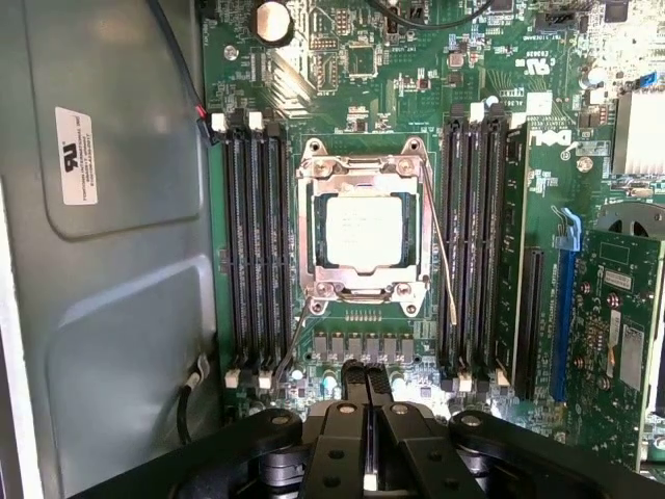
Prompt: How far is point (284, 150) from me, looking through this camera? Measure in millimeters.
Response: 231 millimeters.

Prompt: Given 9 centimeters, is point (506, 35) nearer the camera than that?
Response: No.

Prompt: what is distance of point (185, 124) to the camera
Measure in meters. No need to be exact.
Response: 0.21 meters.

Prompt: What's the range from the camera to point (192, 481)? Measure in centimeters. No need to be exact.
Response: 8 centimeters.

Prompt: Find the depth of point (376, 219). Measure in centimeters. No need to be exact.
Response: 23 centimeters.

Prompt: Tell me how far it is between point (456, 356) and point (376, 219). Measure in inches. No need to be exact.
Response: 4 inches.

